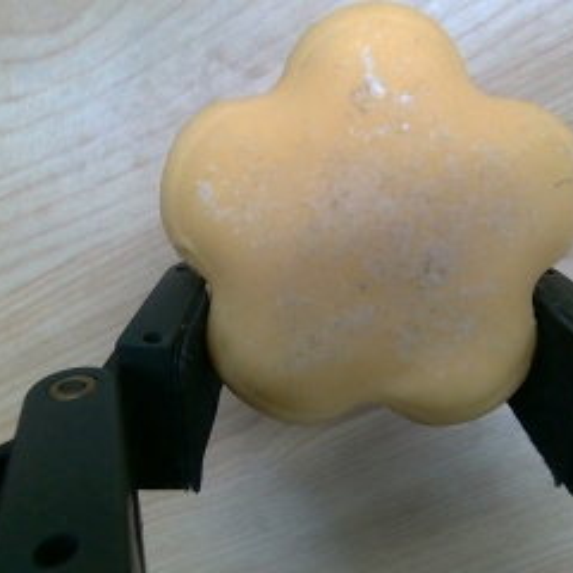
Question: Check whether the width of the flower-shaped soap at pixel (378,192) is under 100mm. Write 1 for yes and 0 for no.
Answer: 1

